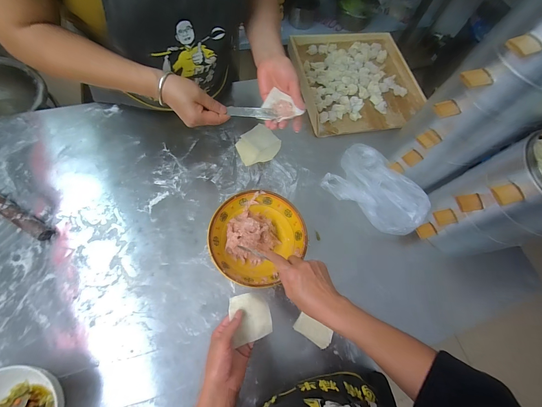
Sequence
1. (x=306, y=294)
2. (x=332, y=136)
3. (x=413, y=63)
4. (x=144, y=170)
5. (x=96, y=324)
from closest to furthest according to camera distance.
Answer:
(x=306, y=294), (x=96, y=324), (x=144, y=170), (x=332, y=136), (x=413, y=63)

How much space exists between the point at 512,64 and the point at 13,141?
104.6 centimetres

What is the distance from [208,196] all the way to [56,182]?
0.349m

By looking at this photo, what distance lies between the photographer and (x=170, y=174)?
0.620 m

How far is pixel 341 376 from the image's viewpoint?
450mm

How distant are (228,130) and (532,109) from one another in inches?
24.20

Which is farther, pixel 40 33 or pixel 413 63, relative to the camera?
pixel 413 63

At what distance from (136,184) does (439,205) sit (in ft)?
2.340

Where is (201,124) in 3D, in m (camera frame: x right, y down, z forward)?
(-0.129, -0.146, 0.459)

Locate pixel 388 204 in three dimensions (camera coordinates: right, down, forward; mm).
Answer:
(285, 3, 605)

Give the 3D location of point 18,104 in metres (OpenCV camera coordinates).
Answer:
(-1.000, -0.391, 0.986)

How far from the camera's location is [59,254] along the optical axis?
0.529 m

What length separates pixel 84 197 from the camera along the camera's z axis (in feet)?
1.885

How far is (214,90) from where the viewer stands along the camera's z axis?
669 mm

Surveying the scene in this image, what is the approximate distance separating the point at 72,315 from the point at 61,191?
0.917 feet

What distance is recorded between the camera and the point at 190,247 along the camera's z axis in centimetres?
55.7

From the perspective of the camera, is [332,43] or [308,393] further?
[332,43]

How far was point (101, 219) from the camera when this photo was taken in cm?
56.0

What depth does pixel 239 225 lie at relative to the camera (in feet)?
1.706

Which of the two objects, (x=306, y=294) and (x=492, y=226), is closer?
(x=306, y=294)

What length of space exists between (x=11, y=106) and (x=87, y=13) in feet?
3.056

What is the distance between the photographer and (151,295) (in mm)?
517

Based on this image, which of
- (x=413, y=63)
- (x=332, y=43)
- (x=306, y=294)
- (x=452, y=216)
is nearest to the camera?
(x=306, y=294)
